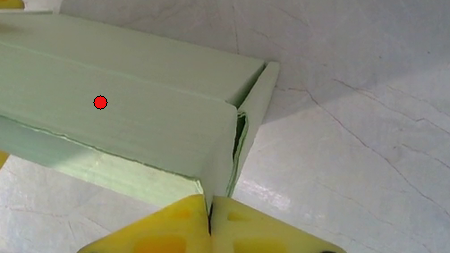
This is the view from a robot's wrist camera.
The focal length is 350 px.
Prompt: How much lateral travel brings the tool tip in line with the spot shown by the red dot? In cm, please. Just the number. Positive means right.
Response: -3.4

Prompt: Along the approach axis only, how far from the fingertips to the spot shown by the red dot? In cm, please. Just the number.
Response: 2.8

